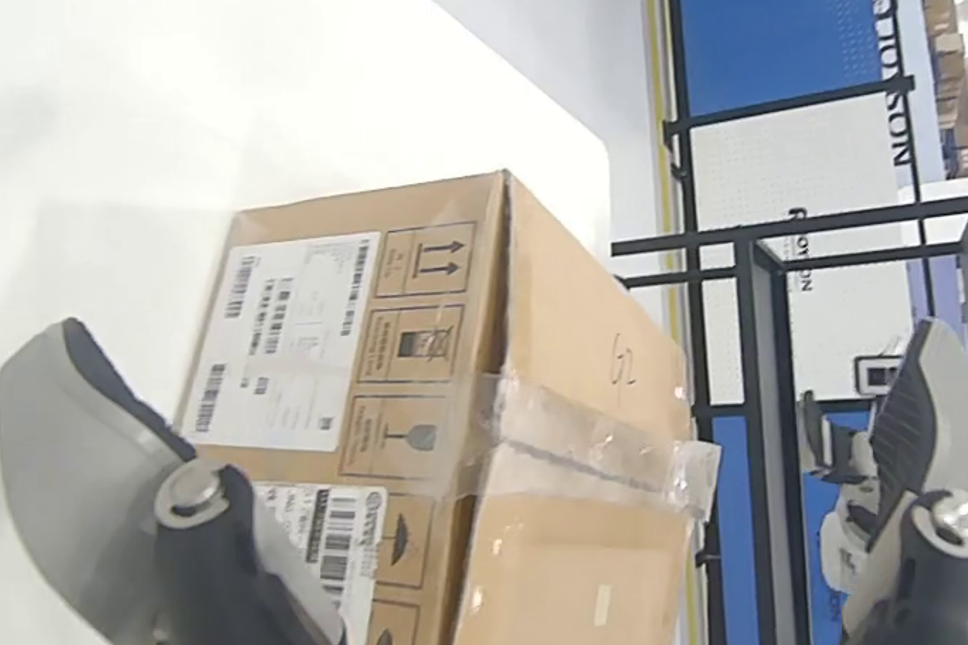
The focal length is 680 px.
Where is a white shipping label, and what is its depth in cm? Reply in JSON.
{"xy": [277, 363], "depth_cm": 30.2}
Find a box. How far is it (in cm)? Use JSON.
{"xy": [452, 410], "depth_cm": 26.1}
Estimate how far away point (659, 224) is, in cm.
318.5
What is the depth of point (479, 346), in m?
0.27
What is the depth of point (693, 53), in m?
3.45
